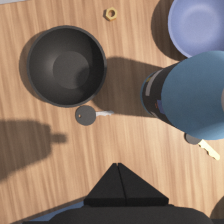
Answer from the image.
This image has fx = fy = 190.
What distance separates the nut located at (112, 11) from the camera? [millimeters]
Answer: 233 mm
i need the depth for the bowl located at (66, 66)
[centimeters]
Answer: 24 cm
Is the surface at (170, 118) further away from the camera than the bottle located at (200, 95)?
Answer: Yep
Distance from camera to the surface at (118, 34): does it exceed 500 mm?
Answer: Nope
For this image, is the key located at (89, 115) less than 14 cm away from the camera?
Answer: Nope
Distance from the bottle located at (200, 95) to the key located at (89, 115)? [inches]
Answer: 6 in
